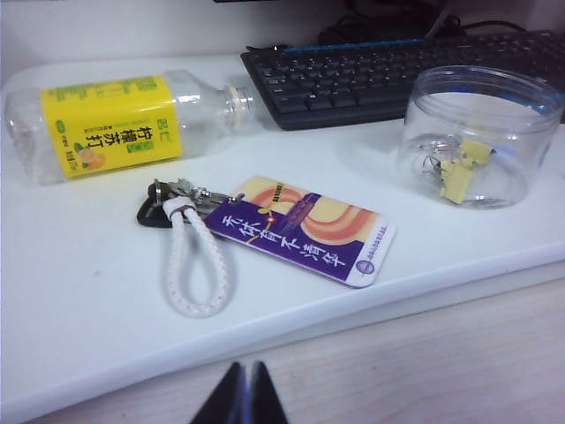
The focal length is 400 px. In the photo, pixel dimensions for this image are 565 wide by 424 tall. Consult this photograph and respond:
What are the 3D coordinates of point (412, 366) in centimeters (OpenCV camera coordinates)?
(7.6, 9.4, 24.8)

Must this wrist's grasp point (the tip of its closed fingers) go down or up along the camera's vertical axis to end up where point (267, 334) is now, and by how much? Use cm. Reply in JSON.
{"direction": "down", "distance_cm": 2.4}

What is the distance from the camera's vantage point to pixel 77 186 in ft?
0.950

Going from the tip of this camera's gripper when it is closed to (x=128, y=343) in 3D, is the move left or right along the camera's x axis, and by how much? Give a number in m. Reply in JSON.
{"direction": "left", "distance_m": 0.067}

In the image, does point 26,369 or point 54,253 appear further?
point 54,253

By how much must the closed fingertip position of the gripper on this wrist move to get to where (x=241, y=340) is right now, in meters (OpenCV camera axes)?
(-0.015, 0.026, 0.106)

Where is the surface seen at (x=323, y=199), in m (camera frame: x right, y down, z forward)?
(0.023, -0.010, 0.277)

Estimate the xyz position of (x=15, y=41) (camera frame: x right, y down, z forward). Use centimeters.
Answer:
(-33.2, -20.7, 48.3)

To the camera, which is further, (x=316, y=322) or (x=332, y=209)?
(x=332, y=209)

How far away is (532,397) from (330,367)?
0.117 meters

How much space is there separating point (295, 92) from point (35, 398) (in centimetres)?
31.1

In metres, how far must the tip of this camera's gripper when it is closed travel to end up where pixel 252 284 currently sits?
0.125

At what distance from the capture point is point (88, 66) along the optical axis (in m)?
0.497

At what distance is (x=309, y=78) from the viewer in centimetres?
40.5

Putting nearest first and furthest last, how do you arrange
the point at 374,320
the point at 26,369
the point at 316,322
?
the point at 26,369 < the point at 316,322 < the point at 374,320

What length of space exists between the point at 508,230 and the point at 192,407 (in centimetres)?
22.4

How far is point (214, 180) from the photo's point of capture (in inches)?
11.88

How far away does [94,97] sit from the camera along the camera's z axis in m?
0.276

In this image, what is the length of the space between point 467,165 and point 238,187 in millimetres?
157

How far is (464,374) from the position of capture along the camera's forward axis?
0.802 ft

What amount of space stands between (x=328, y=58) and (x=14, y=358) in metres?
0.389

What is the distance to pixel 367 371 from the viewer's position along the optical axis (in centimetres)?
24.4

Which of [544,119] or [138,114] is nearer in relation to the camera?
[544,119]

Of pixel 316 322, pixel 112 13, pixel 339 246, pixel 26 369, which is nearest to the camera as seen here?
pixel 26 369

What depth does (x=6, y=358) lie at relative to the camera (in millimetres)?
182

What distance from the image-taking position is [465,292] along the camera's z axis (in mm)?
267

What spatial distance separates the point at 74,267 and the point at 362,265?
16.3cm
